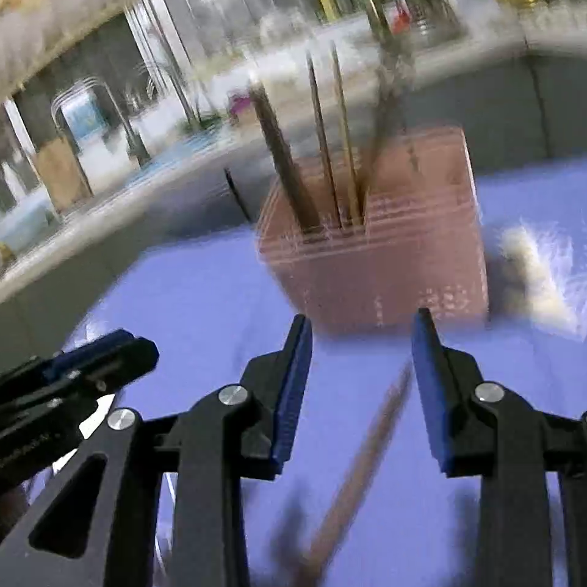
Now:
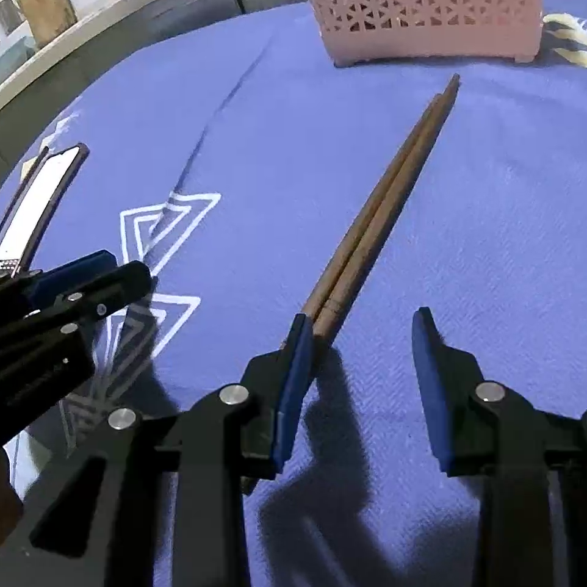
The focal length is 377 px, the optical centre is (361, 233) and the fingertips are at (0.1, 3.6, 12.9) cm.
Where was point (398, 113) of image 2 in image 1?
[362, 398]
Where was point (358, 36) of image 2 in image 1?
[326, 317]
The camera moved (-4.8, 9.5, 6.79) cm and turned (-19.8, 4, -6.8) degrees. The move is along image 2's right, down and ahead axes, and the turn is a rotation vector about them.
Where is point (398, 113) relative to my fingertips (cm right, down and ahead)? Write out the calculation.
Same point in image 1: (362, 398)
Lens distortion: too large to triangulate
Depth by eye ≈ 20.6 cm
Right of the camera ≈ 2.1 cm
Down from the camera ≈ -6.9 cm
Offset = (right, down, depth) - fingertips = (2.1, -6.9, 20.6) - (0.1, 3.6, 12.9) = (2.0, -10.5, 7.7) cm
Would closing now pinch that exact spot? no
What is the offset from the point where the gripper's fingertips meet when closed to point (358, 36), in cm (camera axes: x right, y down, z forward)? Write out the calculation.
Same point in image 1: (326, 317)
Lens distortion: too large to triangulate
Depth by eye ≈ 23.1 cm
Right of the camera ≈ -0.2 cm
Down from the camera ≈ -13.4 cm
Offset = (right, down, depth) - fingertips = (-0.2, -13.4, 23.1) - (0.1, 3.6, 12.9) = (-0.3, -17.0, 10.2) cm
Would closing now pinch that exact spot? no
